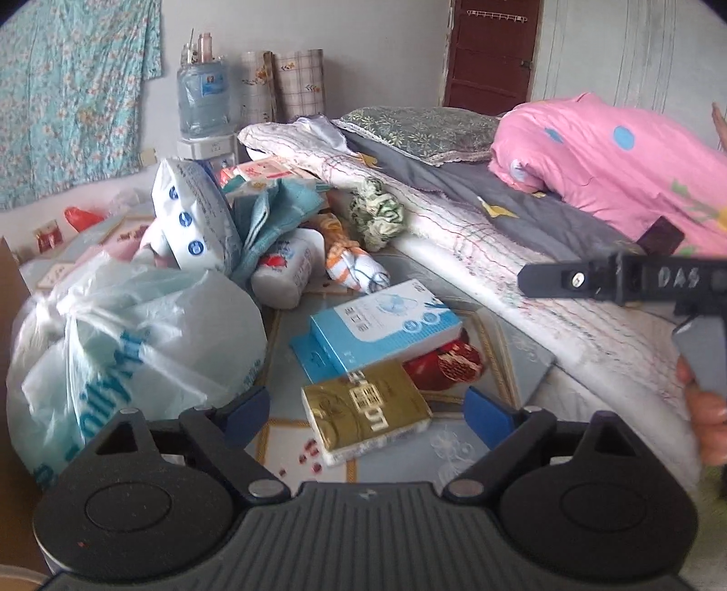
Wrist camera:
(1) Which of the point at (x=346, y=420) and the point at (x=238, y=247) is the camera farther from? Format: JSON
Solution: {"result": "point at (x=238, y=247)"}
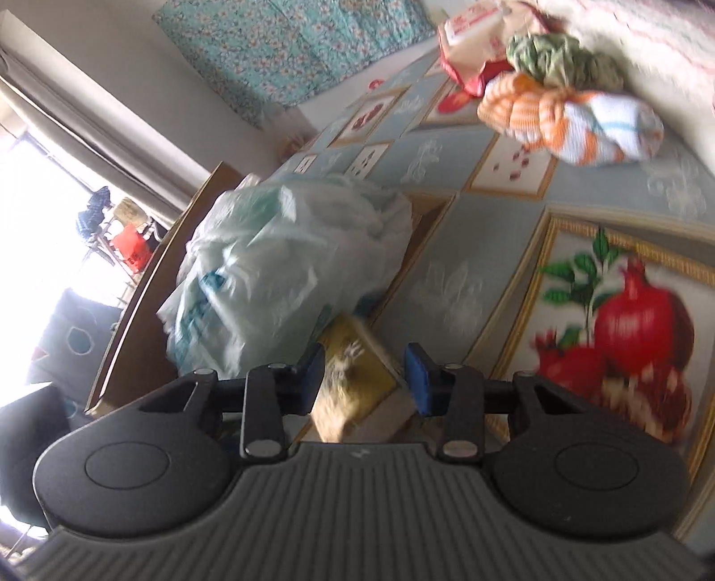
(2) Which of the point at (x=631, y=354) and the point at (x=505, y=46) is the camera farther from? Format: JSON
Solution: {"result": "point at (x=505, y=46)"}
